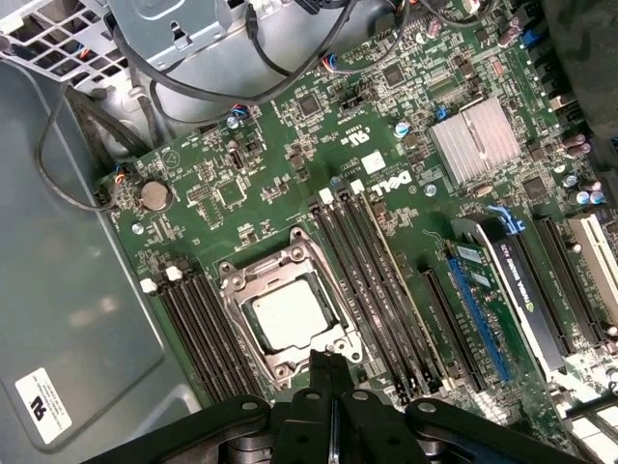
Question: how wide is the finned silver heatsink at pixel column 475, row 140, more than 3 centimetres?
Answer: Yep

